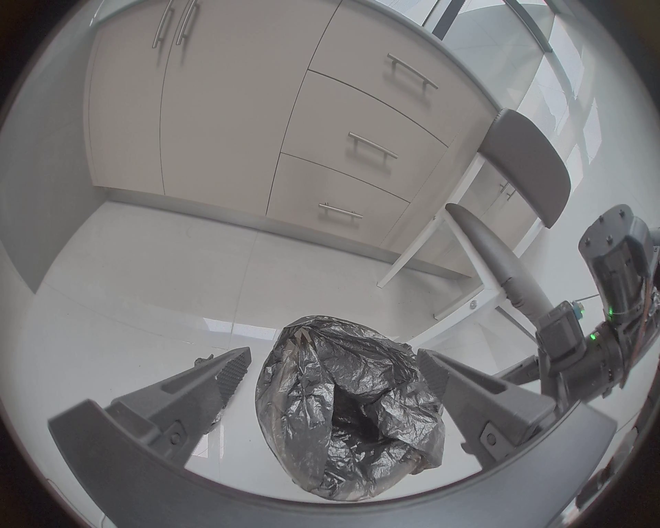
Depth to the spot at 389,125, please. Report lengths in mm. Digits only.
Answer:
384
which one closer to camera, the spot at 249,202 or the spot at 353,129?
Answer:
spot at 353,129
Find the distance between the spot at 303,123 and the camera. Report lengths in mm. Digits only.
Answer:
374
